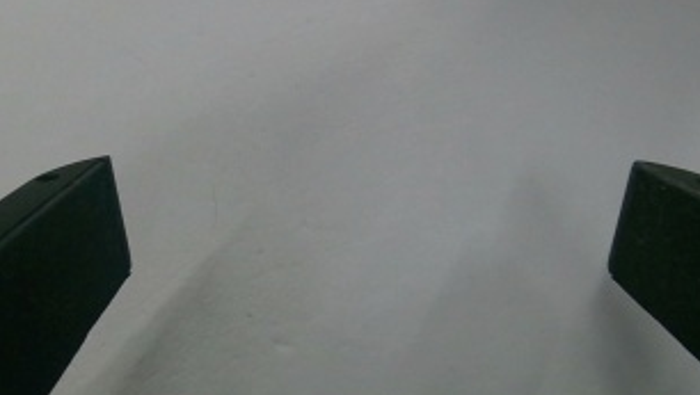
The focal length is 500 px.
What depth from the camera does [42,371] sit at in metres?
0.065

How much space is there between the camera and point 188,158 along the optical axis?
0.433 ft

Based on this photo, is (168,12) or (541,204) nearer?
(541,204)

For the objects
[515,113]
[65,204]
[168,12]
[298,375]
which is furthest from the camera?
[168,12]

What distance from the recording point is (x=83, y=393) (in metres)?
0.106

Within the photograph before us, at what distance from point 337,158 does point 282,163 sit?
0.014 meters

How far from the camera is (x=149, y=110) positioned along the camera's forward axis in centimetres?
14.0

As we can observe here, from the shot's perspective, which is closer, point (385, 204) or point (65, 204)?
point (65, 204)

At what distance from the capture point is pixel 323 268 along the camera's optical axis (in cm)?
11.7

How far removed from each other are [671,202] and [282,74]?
0.338 ft

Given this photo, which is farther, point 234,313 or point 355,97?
point 355,97

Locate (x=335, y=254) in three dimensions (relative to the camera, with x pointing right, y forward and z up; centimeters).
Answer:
(-0.4, 11.8, -1.3)

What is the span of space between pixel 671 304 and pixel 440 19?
10.5 cm

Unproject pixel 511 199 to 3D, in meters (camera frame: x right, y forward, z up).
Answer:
(0.040, 0.123, 0.000)

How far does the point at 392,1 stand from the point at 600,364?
0.382ft

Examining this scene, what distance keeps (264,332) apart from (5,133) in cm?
9.7

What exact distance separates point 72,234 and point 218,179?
58 millimetres

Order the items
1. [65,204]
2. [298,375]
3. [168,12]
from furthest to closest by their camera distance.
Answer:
1. [168,12]
2. [298,375]
3. [65,204]

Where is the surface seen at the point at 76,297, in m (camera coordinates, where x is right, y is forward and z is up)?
(-0.041, 0.074, -0.015)

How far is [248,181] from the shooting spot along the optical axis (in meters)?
0.128

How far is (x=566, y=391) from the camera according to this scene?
103 mm

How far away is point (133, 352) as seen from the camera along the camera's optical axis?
0.358ft

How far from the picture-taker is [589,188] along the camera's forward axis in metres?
0.124
